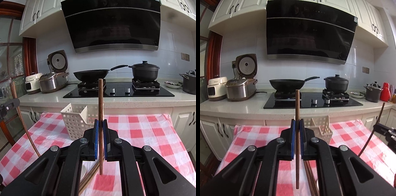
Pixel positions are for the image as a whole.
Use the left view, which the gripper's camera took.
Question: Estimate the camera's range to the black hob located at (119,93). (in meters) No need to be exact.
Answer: Maybe 0.61 m.

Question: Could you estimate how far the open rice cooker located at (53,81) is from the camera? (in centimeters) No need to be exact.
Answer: That's 81 cm.

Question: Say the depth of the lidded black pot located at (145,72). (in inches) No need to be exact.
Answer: About 24 in from the camera.

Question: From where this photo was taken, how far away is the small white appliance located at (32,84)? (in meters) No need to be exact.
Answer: That's 0.86 m.

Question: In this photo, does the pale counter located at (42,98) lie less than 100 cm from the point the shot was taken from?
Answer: yes

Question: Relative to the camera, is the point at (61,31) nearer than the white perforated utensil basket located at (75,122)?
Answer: no

